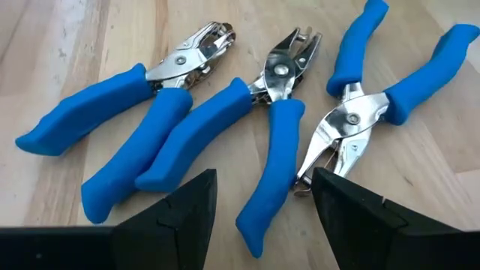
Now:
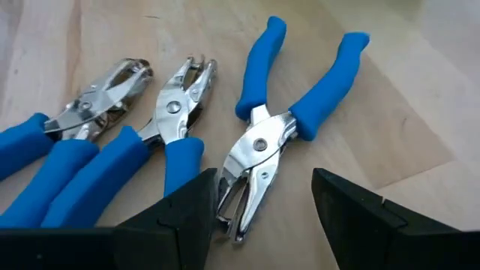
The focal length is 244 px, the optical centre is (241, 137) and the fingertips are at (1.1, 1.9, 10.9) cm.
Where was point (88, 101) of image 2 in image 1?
[183, 57]
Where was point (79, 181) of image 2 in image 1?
[187, 124]
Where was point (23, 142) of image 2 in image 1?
[126, 86]
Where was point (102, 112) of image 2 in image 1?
[194, 67]
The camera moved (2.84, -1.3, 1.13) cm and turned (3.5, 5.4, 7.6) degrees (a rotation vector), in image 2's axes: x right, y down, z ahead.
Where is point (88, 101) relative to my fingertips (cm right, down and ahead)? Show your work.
Same point in image 1: (183, 57)
Lens distortion: small
With the camera's turn undone = (183, 57) rotated by (-3.5, -5.4, -7.6) degrees = (150, 81)
Disparity in x = 150 - 88 = 62 px
Pixels from centre = 150 - 241 = -91 px
Depth = (focal length * move right - pixels from centre * move ahead) / disparity = (244 * 2.84 - (-91) * 1.13) / 62 = (692.96 - (-102.83)) / 62 = 795.79 / 62 = 12.8 cm
Right of the camera = (x - centre x) * depth / focal length = (88 - 241) * 12.8 / 244 = -8.0 cm
Down from the camera = (y - centre y) * depth / focal length = (101 - 137) * 12.8 / 244 = -1.9 cm
Offset = (right, down, depth) - fingertips = (-8.0, -1.9, 12.8) - (1.1, 1.9, 10.9) = (-9.1, -3.8, 1.9) cm
Between the fingers? no
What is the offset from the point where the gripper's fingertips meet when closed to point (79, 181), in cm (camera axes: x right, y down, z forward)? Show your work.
Same point in image 1: (187, 124)
Lens distortion: small
With the camera's turn undone = (187, 124) rotated by (-3.5, -5.4, -7.6) degrees = (162, 148)
Disparity in x = 162 - 79 = 83 px
Pixels from centre = 162 - 241 = -79 px
Depth = (focal length * move right - pixels from centre * move ahead) / disparity = (244 * 2.84 - (-79) * 1.13) / 83 = (692.96 - (-89.27)) / 83 = 782.23 / 83 = 9.4 cm
Right of the camera = (x - centre x) * depth / focal length = (79 - 241) * 9.4 / 244 = -6.2 cm
Down from the camera = (y - centre y) * depth / focal length = (181 - 137) * 9.4 / 244 = 1.7 cm
Offset = (right, down, depth) - fingertips = (-6.2, 1.7, 9.4) - (1.1, 1.9, 10.9) = (-7.3, -0.2, -1.5) cm
Between the fingers? no
